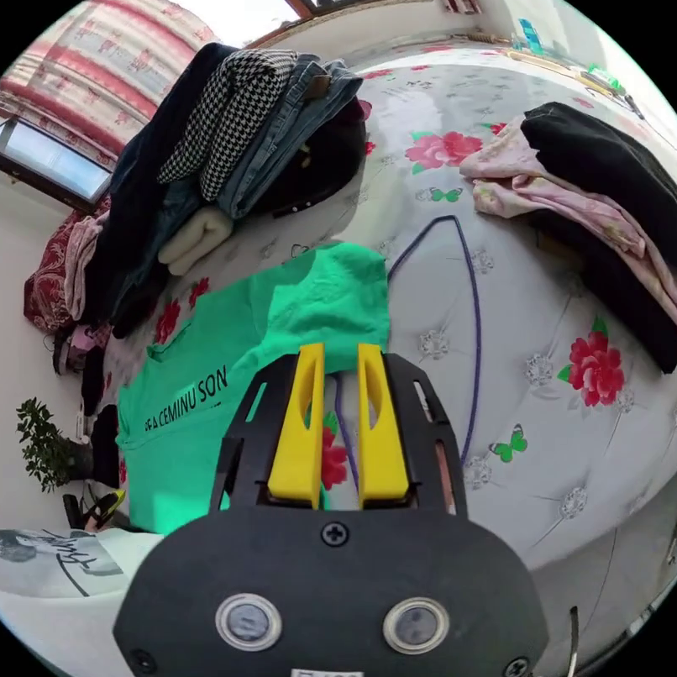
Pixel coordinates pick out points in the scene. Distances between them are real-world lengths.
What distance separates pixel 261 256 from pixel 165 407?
1.175 ft

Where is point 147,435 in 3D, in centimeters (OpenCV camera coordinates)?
(-43.6, 21.6, 39.9)

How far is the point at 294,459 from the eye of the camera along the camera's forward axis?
65 mm

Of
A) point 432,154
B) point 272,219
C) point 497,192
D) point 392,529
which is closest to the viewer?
point 392,529

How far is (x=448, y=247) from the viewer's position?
0.828ft

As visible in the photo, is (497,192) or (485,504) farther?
(497,192)

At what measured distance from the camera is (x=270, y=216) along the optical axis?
43.3cm

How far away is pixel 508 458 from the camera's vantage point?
0.162 metres

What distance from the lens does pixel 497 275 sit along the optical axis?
8.59 inches

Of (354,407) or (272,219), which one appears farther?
(272,219)

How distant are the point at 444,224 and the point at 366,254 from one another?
0.113 metres

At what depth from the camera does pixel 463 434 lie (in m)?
0.187

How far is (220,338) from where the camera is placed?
0.362 meters

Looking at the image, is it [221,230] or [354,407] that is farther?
[221,230]

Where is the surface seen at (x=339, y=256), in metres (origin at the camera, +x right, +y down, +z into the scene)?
(0.002, -0.097, 0.270)

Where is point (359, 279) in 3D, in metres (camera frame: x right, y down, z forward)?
(0.024, -0.067, 0.263)

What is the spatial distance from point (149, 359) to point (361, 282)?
1.773ft

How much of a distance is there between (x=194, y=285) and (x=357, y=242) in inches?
16.14

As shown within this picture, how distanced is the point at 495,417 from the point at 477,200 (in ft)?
0.821

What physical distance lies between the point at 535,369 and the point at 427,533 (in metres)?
0.214

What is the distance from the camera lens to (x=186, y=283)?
0.519 metres

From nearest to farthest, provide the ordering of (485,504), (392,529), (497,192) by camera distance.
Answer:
(392,529) < (485,504) < (497,192)

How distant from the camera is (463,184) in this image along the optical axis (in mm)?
270
